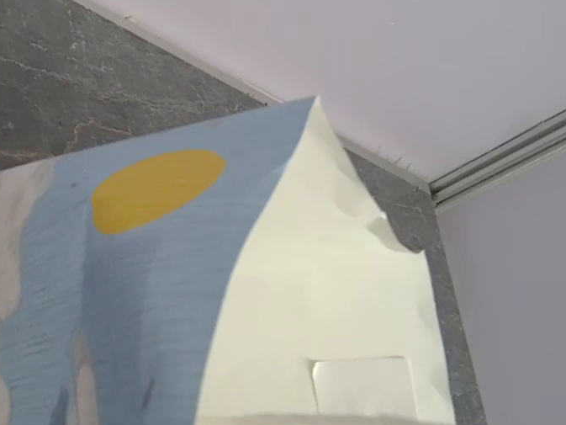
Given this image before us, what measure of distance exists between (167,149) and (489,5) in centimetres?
66.8

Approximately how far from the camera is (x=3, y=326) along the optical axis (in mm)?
120

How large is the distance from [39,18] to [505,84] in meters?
0.597

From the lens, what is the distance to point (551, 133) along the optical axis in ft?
3.009

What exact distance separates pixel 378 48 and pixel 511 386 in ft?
1.543

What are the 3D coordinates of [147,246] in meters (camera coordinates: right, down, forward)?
(-0.027, 0.006, 0.108)

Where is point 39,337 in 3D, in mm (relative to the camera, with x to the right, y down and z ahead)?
(-53, 25, 113)

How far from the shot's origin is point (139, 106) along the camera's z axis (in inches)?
21.70

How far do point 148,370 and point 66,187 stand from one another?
0.052m

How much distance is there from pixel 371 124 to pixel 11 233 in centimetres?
74.5

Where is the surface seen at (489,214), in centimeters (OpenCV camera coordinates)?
(28.9, 1.1, 94.9)

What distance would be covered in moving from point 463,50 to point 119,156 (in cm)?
70.5

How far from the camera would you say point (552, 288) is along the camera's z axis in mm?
869

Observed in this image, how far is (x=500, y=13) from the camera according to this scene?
0.736 m

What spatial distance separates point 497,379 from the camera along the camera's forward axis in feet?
2.865

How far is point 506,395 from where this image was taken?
2.822ft

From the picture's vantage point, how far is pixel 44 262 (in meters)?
0.120

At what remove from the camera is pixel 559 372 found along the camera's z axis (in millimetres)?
834
